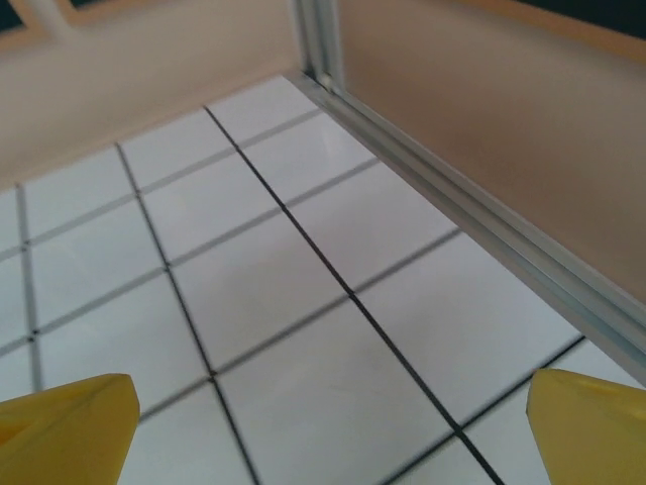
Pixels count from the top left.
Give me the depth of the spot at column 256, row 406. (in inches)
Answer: It's 9 inches away.
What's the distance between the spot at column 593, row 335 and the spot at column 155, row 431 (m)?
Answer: Roughly 0.25 meters in a straight line.
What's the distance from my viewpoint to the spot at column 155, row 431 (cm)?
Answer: Maybe 22 centimeters.
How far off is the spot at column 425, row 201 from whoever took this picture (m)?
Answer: Roughly 0.31 meters from the viewpoint.
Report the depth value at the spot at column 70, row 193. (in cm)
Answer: The camera is 37 centimeters from the spot at column 70, row 193.
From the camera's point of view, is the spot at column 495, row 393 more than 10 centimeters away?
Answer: yes
